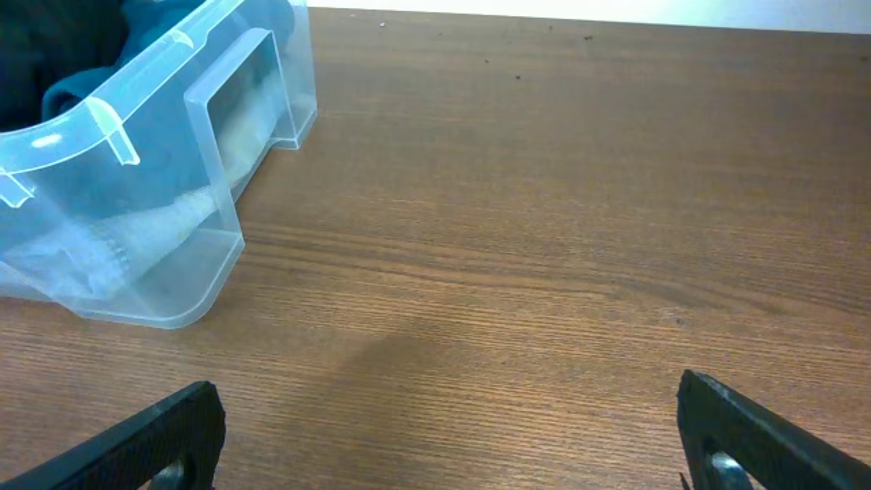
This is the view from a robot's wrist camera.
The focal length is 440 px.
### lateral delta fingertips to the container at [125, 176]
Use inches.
From here, 5.3 inches left.

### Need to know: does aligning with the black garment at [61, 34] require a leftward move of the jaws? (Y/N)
Y

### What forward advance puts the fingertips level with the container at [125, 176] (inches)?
Roughly 4.5 inches.

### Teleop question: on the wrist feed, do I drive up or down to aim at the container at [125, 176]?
Up, as the camera sees it.

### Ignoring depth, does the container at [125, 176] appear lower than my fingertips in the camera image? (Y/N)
N.

